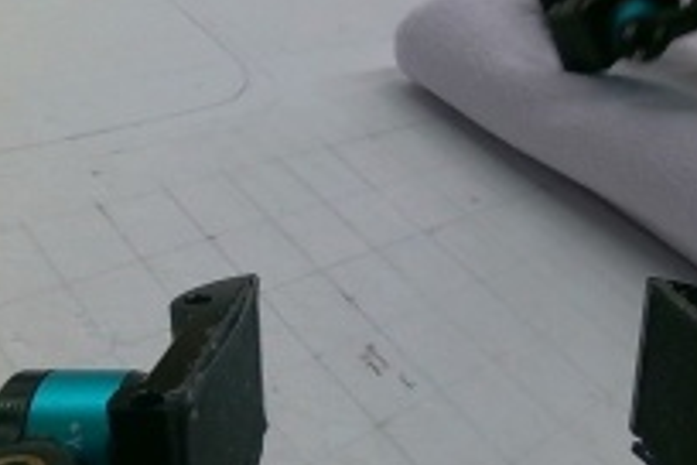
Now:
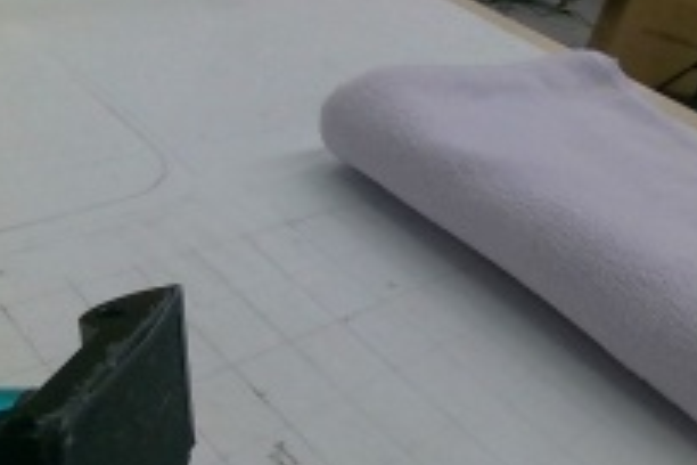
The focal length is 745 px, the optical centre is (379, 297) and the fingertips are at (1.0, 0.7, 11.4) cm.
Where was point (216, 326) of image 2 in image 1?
[305, 233]
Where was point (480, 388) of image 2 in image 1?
[564, 303]
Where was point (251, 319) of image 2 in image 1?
[337, 227]
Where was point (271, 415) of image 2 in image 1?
[361, 318]
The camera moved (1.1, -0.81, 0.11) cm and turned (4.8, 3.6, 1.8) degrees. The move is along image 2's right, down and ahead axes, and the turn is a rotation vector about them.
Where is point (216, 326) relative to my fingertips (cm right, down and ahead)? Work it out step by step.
In image 1: (305, 233)
Lens distortion: small
Without the rotation = (305, 233) rotated by (-4.8, -3.6, -1.8) degrees = (257, 298)
Disparity in x = 257 - 216 = 41 px
Pixels from centre = 257 - 379 = -122 px
Depth = (focal length * move right - pixels from centre * move ahead) / disparity = (745 * 1.1 - (-122) * 0.11) / 41 = (819.5 - (-13.42)) / 41 = 832.92 / 41 = 20.3 cm
Right of the camera = (x - centre x) * depth / focal length = (216 - 379) * 20.3 / 745 = -4.4 cm
Down from the camera = (y - centre y) * depth / focal length = (326 - 297) * 20.3 / 745 = 0.8 cm
Offset = (right, down, depth) - fingertips = (-4.4, 0.8, 20.3) - (1.0, 0.7, 11.4) = (-5.4, 0.1, 8.9) cm
Between the fingers? no
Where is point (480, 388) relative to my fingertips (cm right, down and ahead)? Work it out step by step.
In image 1: (564, 303)
Lens distortion: small
Without the rotation = (564, 303) rotated by (-4.8, -3.6, -1.8) degrees = (517, 360)
Disparity in x = 517 - 480 = 37 px
Pixels from centre = 517 - 379 = 138 px
Depth = (focal length * move right - pixels from centre * move ahead) / disparity = (745 * 1.1 - 138 * 0.11) / 37 = (819.5 - 15.18) / 37 = 804.32 / 37 = 21.7 cm
Right of the camera = (x - centre x) * depth / focal length = (480 - 379) * 21.7 / 745 = 2.9 cm
Down from the camera = (y - centre y) * depth / focal length = (388 - 297) * 21.7 / 745 = 2.7 cm
Offset = (right, down, depth) - fingertips = (2.9, 2.7, 21.7) - (1.0, 0.7, 11.4) = (1.9, 2.0, 10.3) cm
Between the fingers? no
